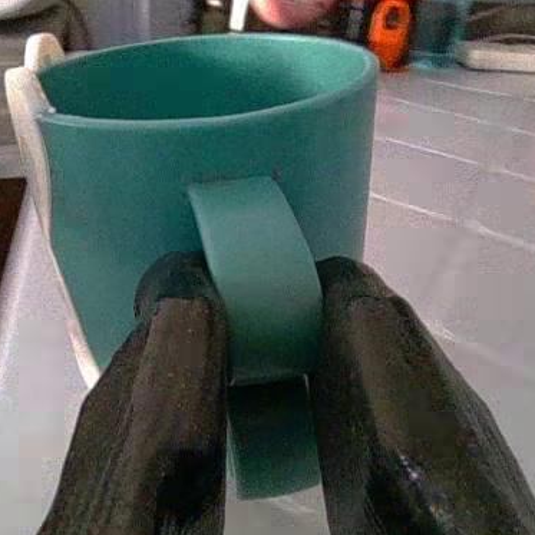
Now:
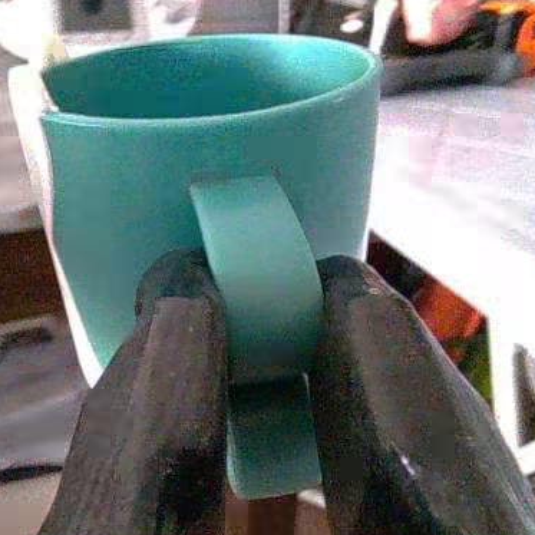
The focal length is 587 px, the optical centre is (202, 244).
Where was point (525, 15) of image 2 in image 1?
[377, 1]
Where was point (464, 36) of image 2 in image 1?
[319, 19]
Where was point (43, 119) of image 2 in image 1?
on the gripper
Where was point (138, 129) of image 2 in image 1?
moved
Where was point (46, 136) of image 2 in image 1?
on the gripper
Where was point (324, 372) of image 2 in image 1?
on the gripper
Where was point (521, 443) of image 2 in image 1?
hidden
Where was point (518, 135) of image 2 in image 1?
hidden
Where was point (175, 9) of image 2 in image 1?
out of view
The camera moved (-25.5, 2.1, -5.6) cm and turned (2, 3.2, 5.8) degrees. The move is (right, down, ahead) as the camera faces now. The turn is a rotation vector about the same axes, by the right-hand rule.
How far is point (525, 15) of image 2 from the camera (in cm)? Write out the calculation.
Match in image 1: (377, 1)
Lens distortion: small
Corrected for the turn = (377, 1) rotated by (-2, -3.2, -5.8) degrees = (316, 13)
Shift in x = 316 − 525 = -209 px
Pixels from centre = 316 − 202 = 114 px
Depth = (focal length × move right − pixels from centre × move ahead) ÷ shift = (587 × (-25.5) − 114 × (-5.6)) ÷ (-209) = (-14968.5 − (-638.4)) ÷ (-209) = -14330.1 ÷ (-209) = 68.6 cm
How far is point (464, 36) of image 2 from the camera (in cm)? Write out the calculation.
Match in image 1: (319, 19)
Lens distortion: small
Corrected for the turn = (319, 19) rotated by (-2, -3.2, -5.8) degrees = (262, 35)
Shift in x = 262 − 464 = -202 px
Pixels from centre = 262 − 202 = 60 px
Depth = (focal length × move right − pixels from centre × move ahead) ÷ shift = (587 × (-25.5) − 60 × (-5.6)) ÷ (-202) = (-14968.5 − (-336)) ÷ (-202) = -14632.5 ÷ (-202) = 72.4 cm
